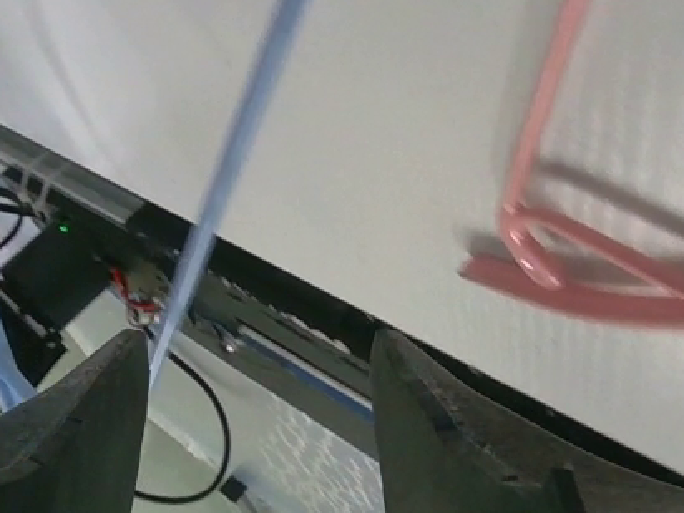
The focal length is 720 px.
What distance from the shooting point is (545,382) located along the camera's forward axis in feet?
0.88

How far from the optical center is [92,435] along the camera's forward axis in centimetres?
9.6

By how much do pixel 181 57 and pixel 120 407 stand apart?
18.2cm

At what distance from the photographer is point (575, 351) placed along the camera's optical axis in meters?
0.24

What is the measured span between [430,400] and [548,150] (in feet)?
0.34

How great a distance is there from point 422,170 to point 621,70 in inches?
2.98

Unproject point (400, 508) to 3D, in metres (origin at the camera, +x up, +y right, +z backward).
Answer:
(-0.041, 0.009, -0.119)

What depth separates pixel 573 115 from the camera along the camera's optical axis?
0.571ft

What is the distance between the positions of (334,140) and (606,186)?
3.62 inches

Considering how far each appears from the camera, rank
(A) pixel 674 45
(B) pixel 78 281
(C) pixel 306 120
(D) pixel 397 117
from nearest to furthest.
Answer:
(A) pixel 674 45, (D) pixel 397 117, (C) pixel 306 120, (B) pixel 78 281

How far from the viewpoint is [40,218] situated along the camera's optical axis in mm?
535

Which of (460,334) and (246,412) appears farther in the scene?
(246,412)

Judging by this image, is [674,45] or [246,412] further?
[246,412]

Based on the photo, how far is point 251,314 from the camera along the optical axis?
415 millimetres

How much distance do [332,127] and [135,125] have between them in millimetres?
140

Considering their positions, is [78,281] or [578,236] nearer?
[578,236]

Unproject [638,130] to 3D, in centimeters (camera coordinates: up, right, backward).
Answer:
(2.8, 6.5, -16.6)

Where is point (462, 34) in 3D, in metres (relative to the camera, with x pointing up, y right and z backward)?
(0.054, 0.028, -0.177)

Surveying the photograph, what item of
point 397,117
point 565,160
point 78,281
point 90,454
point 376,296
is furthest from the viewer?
point 78,281

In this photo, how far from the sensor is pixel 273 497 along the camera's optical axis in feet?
2.58

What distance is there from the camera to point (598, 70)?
0.529 ft

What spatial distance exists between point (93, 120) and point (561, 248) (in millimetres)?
256

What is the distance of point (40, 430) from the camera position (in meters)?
0.09
